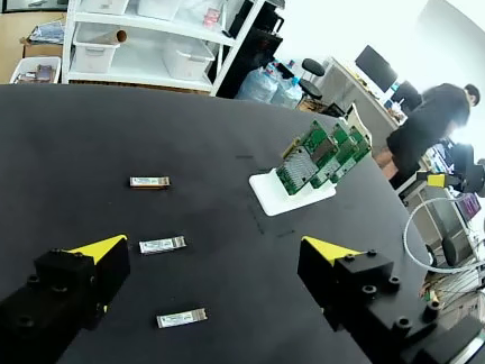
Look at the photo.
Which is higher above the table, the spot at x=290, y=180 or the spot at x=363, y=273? spot at x=363, y=273
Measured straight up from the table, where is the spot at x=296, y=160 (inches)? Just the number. 3.2
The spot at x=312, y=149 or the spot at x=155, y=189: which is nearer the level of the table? spot at x=155, y=189
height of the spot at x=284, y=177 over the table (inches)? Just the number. 1.8
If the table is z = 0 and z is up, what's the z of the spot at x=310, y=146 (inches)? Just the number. 4.6
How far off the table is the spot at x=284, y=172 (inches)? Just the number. 2.1
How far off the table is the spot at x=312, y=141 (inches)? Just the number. 5.0
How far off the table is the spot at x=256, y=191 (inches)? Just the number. 0.0
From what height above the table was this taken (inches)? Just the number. 10.8
